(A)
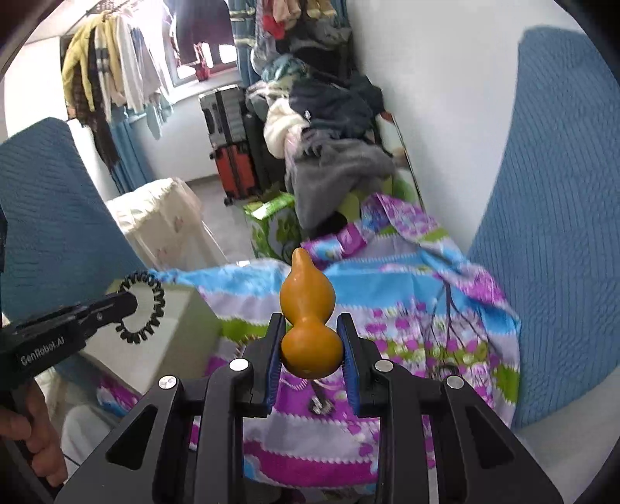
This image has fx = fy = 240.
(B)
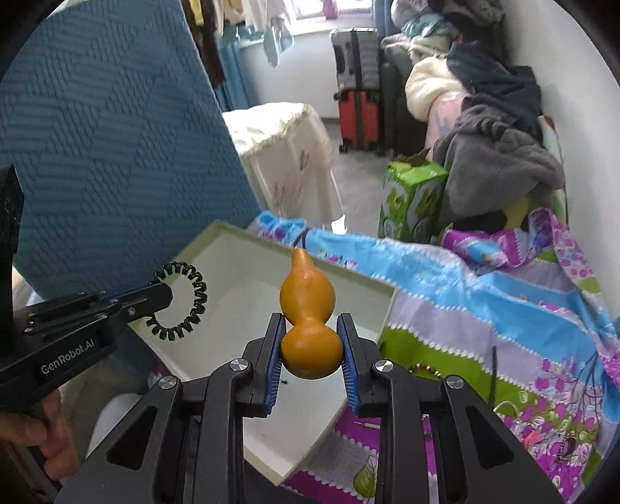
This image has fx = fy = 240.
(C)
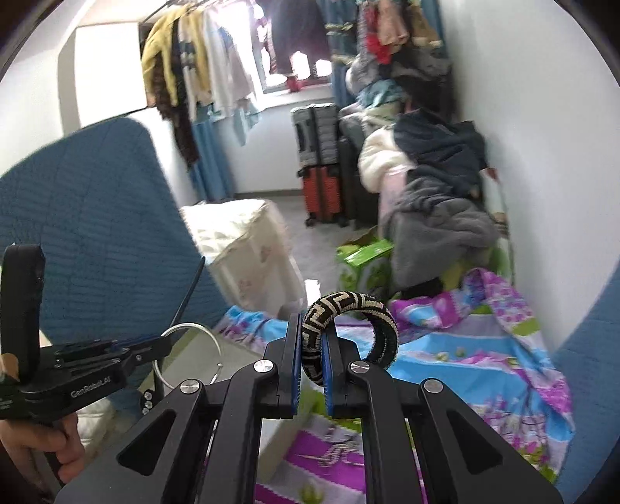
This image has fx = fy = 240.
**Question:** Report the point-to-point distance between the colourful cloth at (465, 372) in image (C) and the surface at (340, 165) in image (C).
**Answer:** 136.0 centimeters.

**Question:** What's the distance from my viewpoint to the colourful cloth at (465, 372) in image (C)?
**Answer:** 31.7 centimeters.

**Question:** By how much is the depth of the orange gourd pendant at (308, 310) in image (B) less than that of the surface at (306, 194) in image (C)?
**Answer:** 151.4 centimeters.

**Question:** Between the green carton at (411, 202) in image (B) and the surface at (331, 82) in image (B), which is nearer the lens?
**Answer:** The green carton at (411, 202) in image (B).

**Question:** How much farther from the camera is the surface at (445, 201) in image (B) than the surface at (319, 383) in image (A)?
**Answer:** 31.5 centimeters.

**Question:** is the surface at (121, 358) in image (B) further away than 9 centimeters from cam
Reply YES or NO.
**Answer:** YES.

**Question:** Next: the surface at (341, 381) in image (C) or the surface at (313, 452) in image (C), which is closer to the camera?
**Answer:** The surface at (341, 381) in image (C).

